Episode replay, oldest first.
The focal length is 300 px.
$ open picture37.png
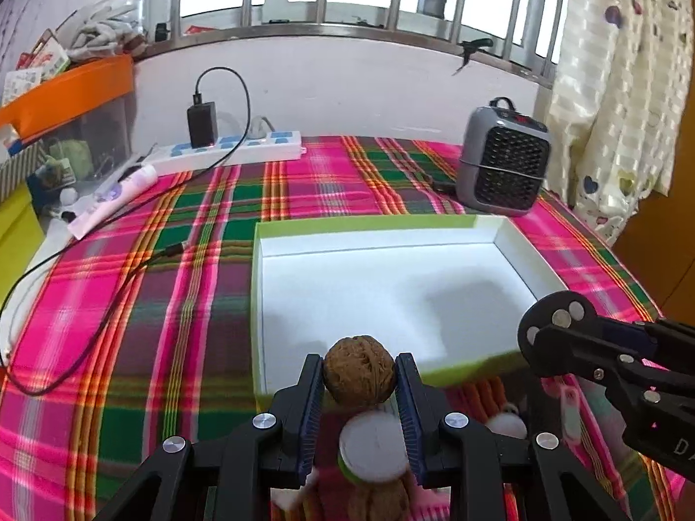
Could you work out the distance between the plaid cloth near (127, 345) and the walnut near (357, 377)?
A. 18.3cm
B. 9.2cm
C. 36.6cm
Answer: A
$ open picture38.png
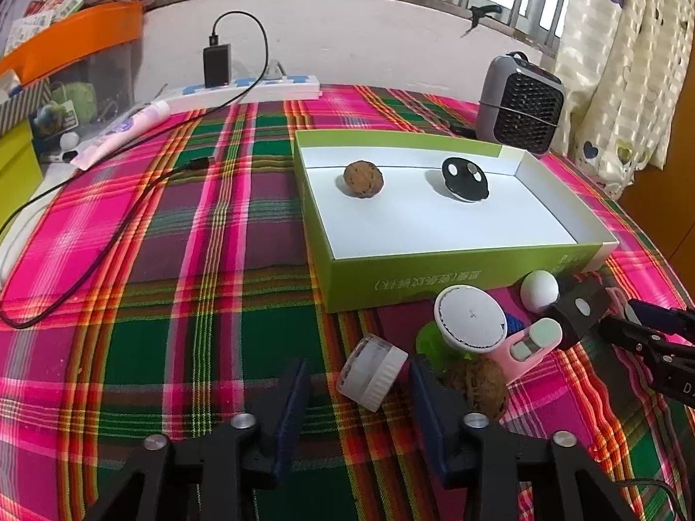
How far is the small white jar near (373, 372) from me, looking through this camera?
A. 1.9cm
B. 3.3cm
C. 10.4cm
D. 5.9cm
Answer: C
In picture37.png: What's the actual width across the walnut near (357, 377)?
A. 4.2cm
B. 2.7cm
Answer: B
